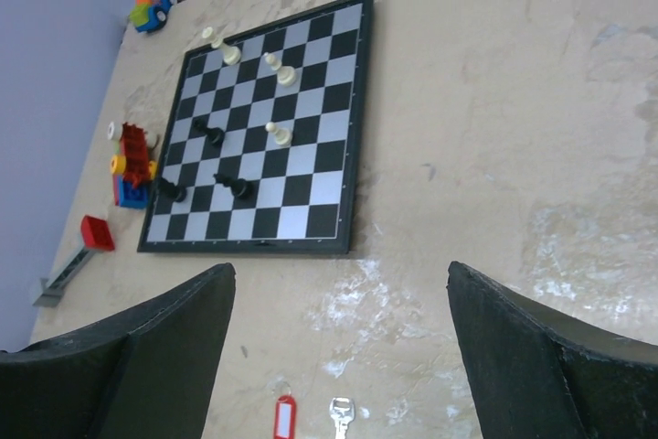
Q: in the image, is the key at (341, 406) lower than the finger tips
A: Yes.
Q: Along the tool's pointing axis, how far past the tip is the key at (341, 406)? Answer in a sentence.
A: It's 0.045 m.
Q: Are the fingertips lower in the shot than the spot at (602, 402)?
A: No.
